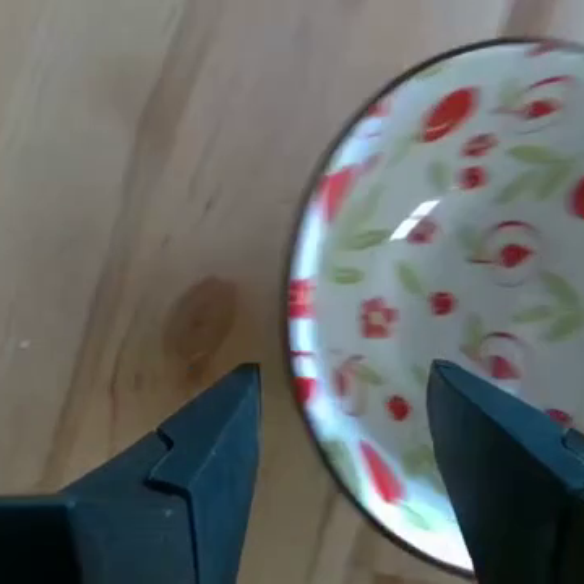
Query: How much reach is still needed along the approach axis to get level with the bowl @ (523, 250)?
(a) 0.013 meters (b) 0.056 meters (c) 0.006 meters (d) 0.027 meters
Result: b
Query: The bowl sideways from the fingers: how far?
(a) right by 0.056 meters (b) left by 0.056 meters
Result: a
